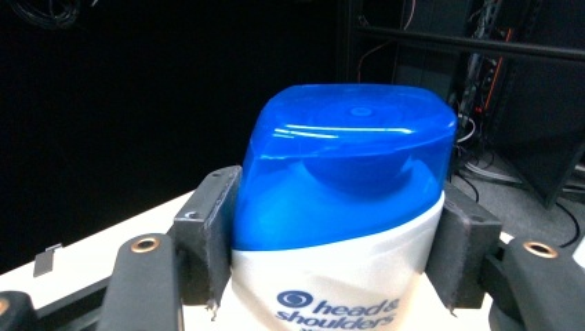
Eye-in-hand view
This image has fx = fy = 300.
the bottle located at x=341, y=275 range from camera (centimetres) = 7.1
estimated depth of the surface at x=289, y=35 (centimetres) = 105.1
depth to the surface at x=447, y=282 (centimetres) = 7.7
